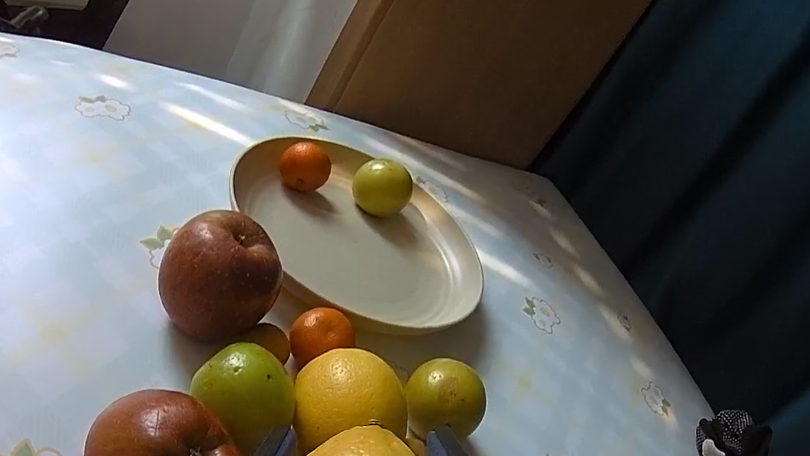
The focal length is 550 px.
> Please say which way the red apple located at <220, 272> must be moved horizontally for it to be centred in this photo.
A: left
B: right
B
> I need the red apple at the plate located at <407, 272>. Do I move it left or right in the picture?
A: left
B: right
B
> So to get the plate located at <407, 272> to the red apple, are we moving it closer to the camera or farther from the camera?
A: farther
B: closer
B
> Hey, quick question: would the red apple be too wide for the gripper if the fingers open to 2.6 centimeters?
A: Yes
B: No
A
